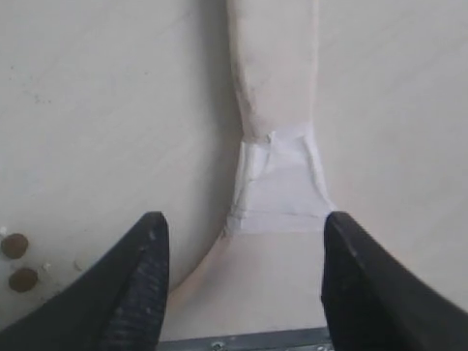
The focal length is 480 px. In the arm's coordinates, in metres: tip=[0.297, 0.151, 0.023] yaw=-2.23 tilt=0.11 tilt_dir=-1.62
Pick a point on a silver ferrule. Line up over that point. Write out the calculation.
Silver ferrule: at (282, 182)
Where the gripper would land: (240, 200)
Error right in the image ~ 0.014 m
Error up in the image ~ 0.005 m
Image right, in the arm's axes = (cos(yaw), sin(yaw)) = (cos(-2.23), sin(-2.23)) = (-0.612, -0.790)
Image up, in the arm's axes = (-sin(yaw), cos(yaw)) = (0.790, -0.612)
Move = error right * image right + error up * image up = 0.014 * (-0.612, -0.790) + 0.005 * (0.790, -0.612) = (-0.005, -0.014) m
Goal = tip + move = (0.297, 0.151) + (-0.005, -0.014) = (0.292, 0.137) m
Distance to move = sqrt((-0.005)**2 + (-0.014)**2) = 0.015 m
Lined up to begin with (within 0.02 m)? 0.015 < 0.02, so yes
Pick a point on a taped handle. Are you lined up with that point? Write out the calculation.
Taped handle: at (270, 46)
Where the gripper would land: (240, 200)
Error right in the image ~ 0.008 m
Error up in the image ~ 0.047 m
Image right, in the arm's axes = (cos(yaw), sin(yaw)) = (cos(-2.23), sin(-2.23)) = (-0.612, -0.790)
Image up, in the arm's axes = (-sin(yaw), cos(yaw)) = (0.790, -0.612)
Move = error right * image right + error up * image up = 0.008 * (-0.612, -0.790) + 0.047 * (0.790, -0.612) = (0.032, -0.035) m
Goal = tip + move = (0.297, 0.151) + (0.032, -0.035) = (0.329, 0.116) m
Distance to move = sqrt(0.032**2 + (-0.035)**2) = 0.047 m
Lined up (within 0.02 m)? 0.047 >= 0.02, so no
